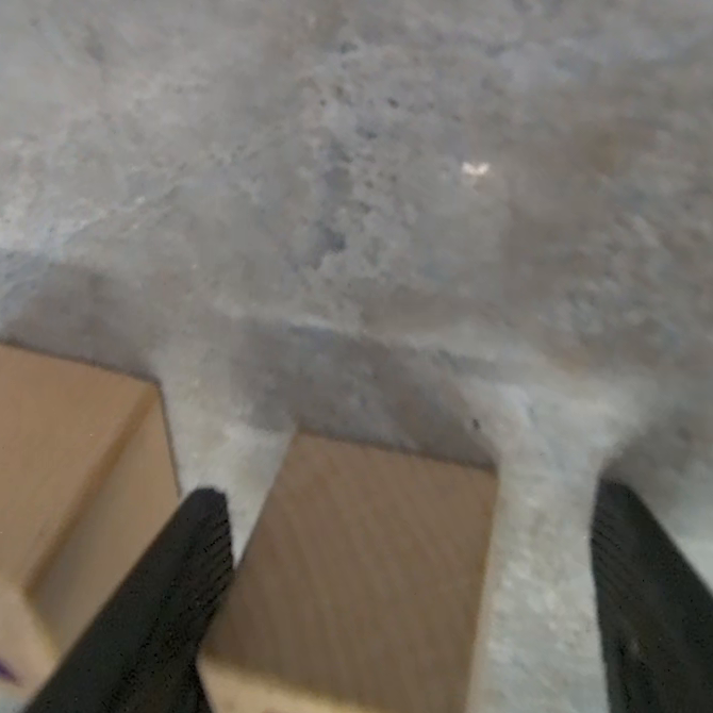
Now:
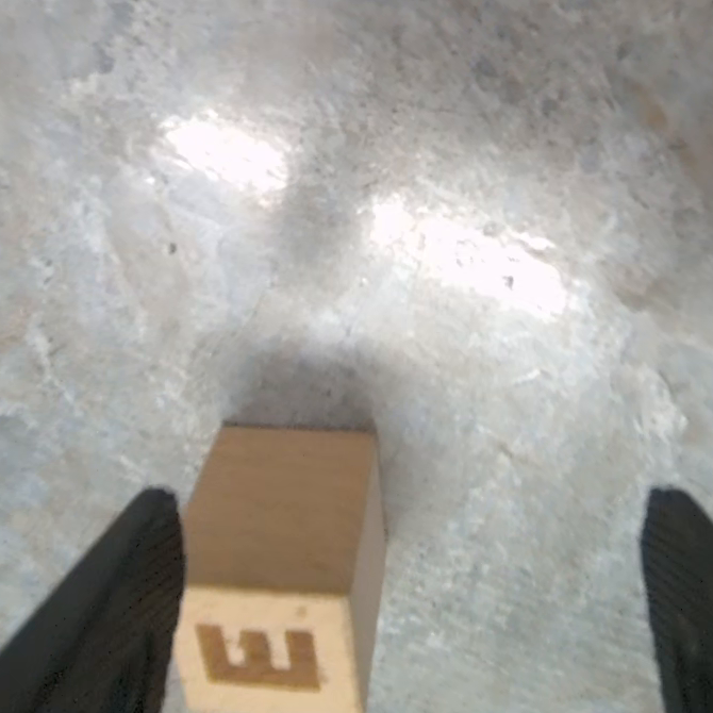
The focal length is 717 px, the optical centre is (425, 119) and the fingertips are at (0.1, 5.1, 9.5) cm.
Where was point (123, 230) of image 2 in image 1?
[411, 414]
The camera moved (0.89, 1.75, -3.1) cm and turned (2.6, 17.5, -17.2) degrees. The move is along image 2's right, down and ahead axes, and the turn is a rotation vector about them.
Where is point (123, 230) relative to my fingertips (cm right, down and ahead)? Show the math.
Match in image 1: (411, 414)
Lens distortion: small
Corrected for the turn = (411, 414) rotated by (-2.6, -17.5, 17.2) degrees = (81, 423)
Disparity in y = 423 - 230 = 193 px
Pixels from centre = 423 - 119 = 304 px
Depth = (focal length × move down - pixels from centre × move ahead) / disparity = (717 × 1.75 - 304 × (-3.1)) / 193 = (1254.75 - (-942.4)) / 193 = 2197.15 / 193 = 11.4 cm
Right of the camera ≈ -4.7 cm
Down from the camera ≈ 1.6 cm
Offset = (right, down, depth) - fingertips = (-4.7, 1.6, 11.4) - (0.1, 5.1, 9.5) = (-4.8, -3.5, 1.9) cm
Would closing now pinch that exact spot? no
